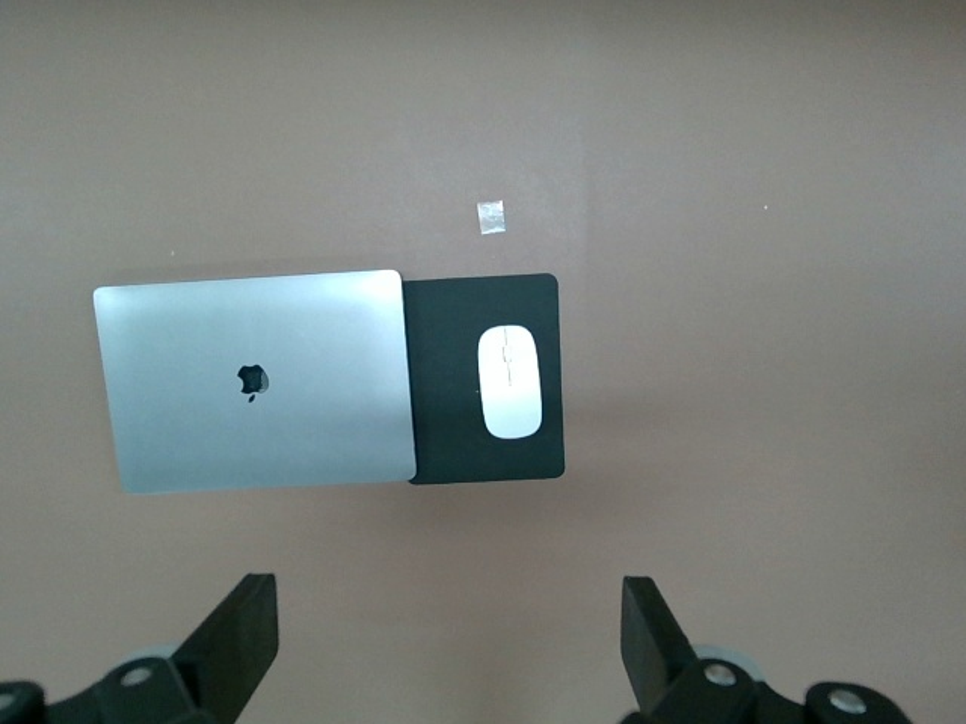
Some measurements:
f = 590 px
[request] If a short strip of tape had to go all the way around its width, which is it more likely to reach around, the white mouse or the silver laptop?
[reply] the white mouse
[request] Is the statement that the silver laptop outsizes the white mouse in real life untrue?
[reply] no
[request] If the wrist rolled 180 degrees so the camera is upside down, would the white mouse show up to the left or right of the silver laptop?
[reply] left
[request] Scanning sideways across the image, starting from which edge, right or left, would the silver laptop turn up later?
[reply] right
